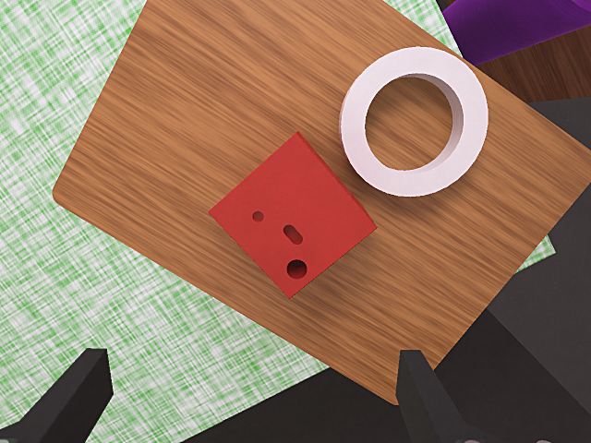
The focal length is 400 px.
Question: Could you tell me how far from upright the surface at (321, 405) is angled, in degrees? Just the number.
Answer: 0

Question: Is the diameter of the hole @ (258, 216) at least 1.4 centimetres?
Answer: No.

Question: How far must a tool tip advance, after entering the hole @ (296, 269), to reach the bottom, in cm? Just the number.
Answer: 2.5

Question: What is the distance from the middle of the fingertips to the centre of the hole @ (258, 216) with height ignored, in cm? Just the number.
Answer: 2.2

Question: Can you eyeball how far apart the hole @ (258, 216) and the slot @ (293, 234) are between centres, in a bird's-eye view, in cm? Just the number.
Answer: 2.7

